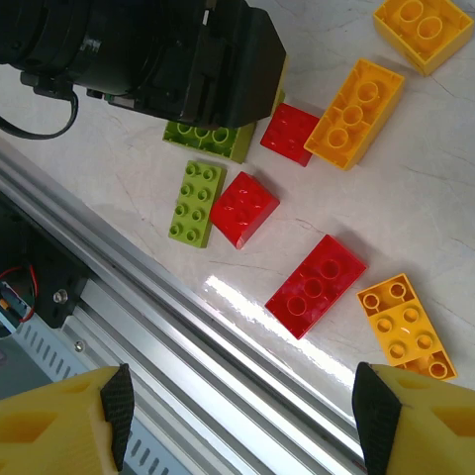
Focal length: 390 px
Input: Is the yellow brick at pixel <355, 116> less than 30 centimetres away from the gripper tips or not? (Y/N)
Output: Y.
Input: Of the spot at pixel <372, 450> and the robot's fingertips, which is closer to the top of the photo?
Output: The robot's fingertips.
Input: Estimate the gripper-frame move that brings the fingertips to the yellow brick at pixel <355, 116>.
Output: Right: 7.3 centimetres, up: 3.4 centimetres and forward: 18.5 centimetres.
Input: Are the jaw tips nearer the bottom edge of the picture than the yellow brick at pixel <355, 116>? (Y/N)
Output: Y.
